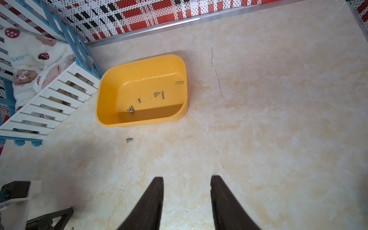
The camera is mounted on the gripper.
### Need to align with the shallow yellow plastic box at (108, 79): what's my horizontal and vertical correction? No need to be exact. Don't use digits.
two hundred twenty-two millimetres left, then three millimetres up

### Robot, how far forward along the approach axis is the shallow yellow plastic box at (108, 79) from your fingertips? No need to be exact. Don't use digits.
three hundred eight millimetres

